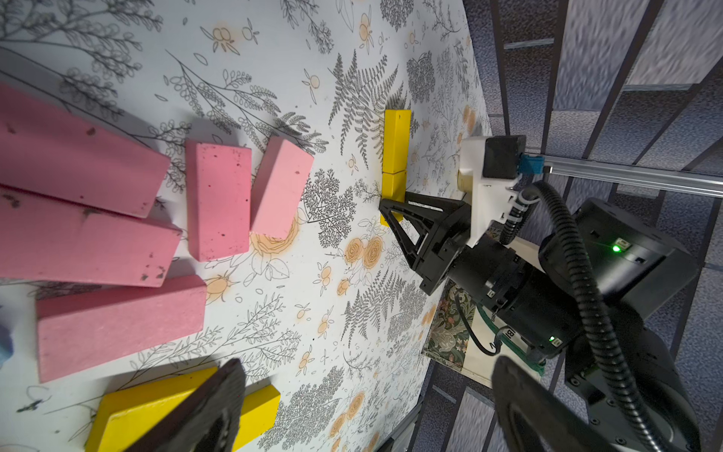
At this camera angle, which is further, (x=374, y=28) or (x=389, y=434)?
(x=389, y=434)

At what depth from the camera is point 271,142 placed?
0.164 metres

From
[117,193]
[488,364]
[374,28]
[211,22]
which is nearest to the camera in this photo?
[117,193]

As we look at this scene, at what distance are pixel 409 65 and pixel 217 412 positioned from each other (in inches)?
12.00

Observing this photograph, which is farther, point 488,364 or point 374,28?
point 488,364

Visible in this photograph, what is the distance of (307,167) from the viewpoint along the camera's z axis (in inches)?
7.09

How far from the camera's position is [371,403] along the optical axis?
44.3cm

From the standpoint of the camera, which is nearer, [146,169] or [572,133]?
[146,169]

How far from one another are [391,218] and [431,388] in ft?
2.307

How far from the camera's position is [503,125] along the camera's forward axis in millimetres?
639

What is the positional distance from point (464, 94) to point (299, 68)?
0.332 meters

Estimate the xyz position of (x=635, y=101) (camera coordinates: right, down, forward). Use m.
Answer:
(0.469, -0.200, 0.438)

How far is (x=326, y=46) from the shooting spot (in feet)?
0.606

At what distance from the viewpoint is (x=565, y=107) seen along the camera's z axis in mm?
510

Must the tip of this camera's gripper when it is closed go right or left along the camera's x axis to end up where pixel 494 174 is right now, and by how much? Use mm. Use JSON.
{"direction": "right", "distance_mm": 101}

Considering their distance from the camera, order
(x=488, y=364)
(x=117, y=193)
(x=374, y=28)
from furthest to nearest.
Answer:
(x=488, y=364), (x=374, y=28), (x=117, y=193)

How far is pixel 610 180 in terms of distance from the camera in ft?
2.090

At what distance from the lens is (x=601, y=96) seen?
0.455m

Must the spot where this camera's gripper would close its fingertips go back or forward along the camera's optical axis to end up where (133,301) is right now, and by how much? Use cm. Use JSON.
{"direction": "forward", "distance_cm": 2.3}

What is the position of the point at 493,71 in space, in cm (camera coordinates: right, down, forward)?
(24.4, -27.3, 48.3)

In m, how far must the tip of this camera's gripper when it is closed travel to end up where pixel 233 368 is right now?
0.050

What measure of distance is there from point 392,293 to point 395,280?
0.069 feet

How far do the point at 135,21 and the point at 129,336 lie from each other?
132 millimetres

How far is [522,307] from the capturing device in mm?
213

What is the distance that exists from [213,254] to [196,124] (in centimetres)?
6.6

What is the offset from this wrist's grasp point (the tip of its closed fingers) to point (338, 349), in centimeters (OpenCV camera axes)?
(-3.2, 9.1, 21.2)

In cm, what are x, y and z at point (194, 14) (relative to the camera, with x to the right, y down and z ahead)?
(-8.2, -9.4, 12.1)
